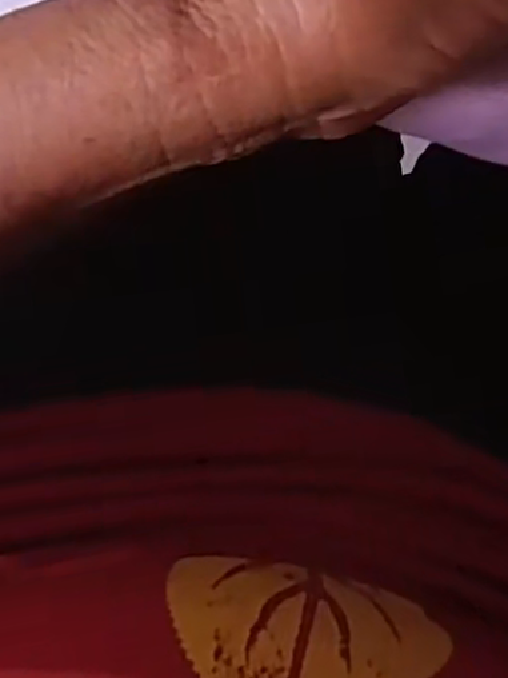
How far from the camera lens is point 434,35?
153 millimetres

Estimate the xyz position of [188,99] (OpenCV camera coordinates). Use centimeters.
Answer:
(-1.1, -4.2, 16.3)

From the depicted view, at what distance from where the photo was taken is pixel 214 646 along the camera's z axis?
0.503 feet

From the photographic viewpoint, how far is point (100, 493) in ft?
0.707

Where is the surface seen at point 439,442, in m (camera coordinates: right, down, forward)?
(0.047, 0.025, 0.242)

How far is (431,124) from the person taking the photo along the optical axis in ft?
0.755

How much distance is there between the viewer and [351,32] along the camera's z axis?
15.1cm

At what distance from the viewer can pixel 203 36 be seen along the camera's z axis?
0.157 metres

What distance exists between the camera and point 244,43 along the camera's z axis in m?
0.156

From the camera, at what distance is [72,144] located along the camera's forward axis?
0.566 ft

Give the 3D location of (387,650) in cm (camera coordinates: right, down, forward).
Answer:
(2.2, 4.9, 16.2)

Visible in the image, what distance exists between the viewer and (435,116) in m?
0.228
